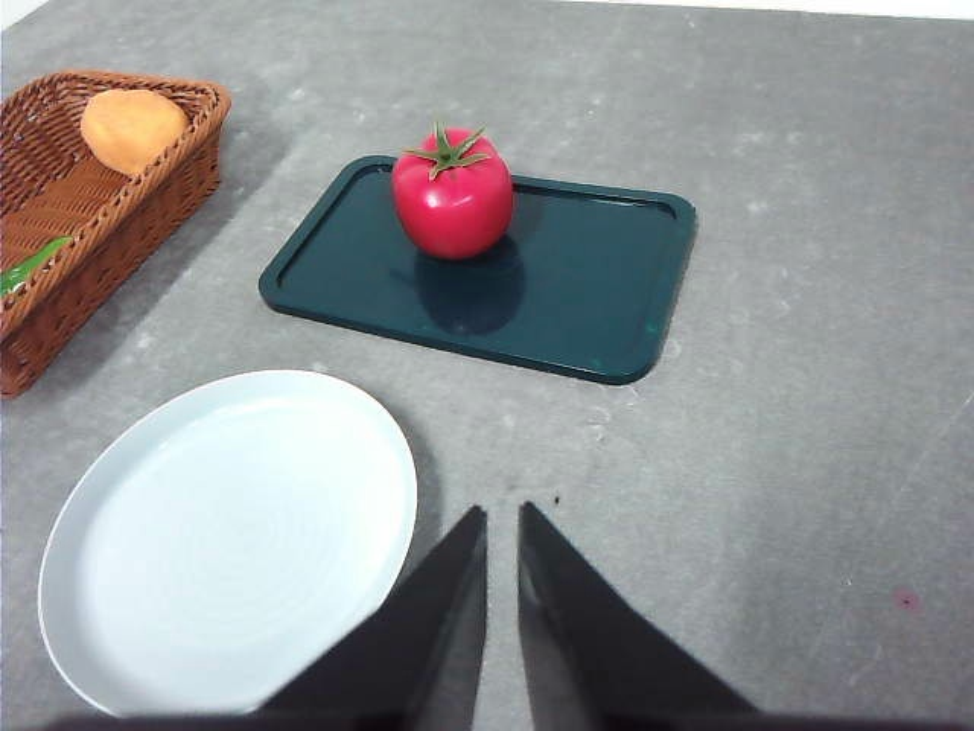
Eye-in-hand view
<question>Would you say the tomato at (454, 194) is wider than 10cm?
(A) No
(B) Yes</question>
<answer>A</answer>
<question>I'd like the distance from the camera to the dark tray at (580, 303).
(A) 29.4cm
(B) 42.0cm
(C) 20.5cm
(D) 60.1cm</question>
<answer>B</answer>
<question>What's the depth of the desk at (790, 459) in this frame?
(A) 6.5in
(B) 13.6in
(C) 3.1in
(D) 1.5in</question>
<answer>B</answer>
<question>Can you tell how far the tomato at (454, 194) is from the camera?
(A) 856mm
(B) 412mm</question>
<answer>B</answer>
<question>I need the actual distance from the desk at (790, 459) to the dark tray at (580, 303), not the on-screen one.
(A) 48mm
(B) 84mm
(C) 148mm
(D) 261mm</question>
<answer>C</answer>
